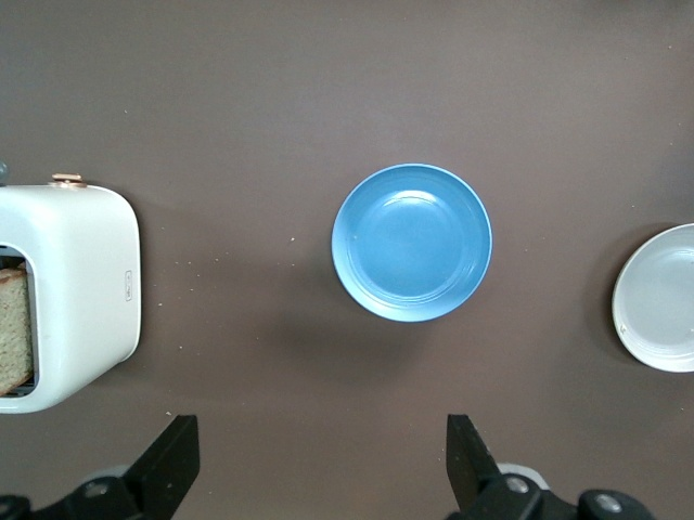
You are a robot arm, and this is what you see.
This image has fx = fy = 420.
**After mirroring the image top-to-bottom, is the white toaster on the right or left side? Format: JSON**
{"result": "left"}

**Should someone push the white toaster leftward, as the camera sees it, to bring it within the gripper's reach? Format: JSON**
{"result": "no"}

